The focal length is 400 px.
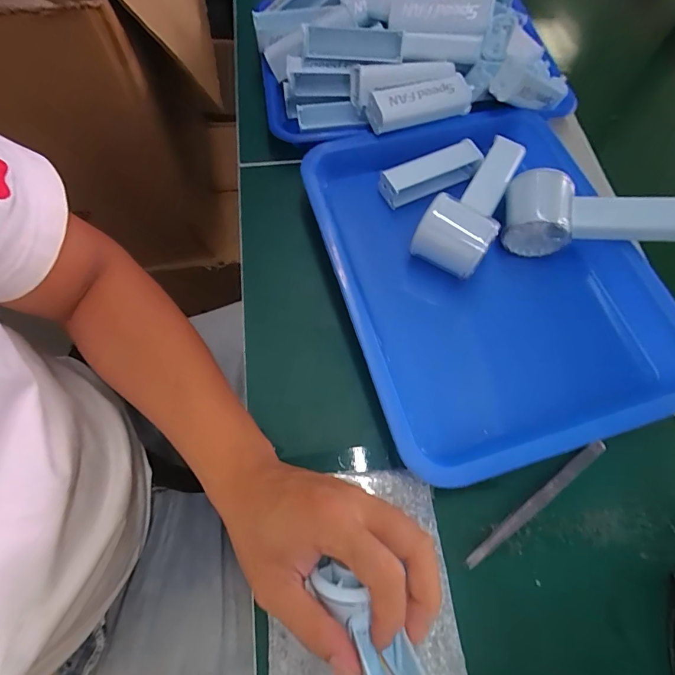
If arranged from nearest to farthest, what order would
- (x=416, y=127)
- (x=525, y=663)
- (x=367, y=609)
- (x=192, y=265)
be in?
(x=367, y=609), (x=525, y=663), (x=416, y=127), (x=192, y=265)

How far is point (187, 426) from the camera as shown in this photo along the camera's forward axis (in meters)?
0.272

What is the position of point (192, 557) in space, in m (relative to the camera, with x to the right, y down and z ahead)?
(-0.150, 0.227, 0.412)

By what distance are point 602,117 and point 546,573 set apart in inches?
50.19

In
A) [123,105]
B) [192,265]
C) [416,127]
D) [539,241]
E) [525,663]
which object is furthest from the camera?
[192,265]

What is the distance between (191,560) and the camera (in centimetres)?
41.1

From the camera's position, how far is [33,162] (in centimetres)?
27.7

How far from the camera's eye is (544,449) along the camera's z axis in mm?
282

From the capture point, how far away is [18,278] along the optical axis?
260mm

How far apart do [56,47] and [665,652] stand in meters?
0.694

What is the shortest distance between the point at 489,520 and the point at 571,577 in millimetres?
65

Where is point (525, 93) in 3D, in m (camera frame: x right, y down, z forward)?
(0.186, -0.242, 0.395)

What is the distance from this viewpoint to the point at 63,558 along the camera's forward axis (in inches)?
10.76

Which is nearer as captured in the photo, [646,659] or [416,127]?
[646,659]

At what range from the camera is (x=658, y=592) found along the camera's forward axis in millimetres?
279

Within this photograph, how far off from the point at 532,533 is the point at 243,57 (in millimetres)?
572

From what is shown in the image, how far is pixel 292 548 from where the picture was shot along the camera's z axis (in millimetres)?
213

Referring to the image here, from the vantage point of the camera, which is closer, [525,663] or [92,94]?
[525,663]

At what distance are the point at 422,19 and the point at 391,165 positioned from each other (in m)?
0.152

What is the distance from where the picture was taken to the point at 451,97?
0.395 meters

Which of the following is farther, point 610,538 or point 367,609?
point 610,538

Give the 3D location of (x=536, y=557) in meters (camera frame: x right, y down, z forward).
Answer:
(0.143, 0.157, 0.285)

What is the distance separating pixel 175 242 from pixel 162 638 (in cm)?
57.3
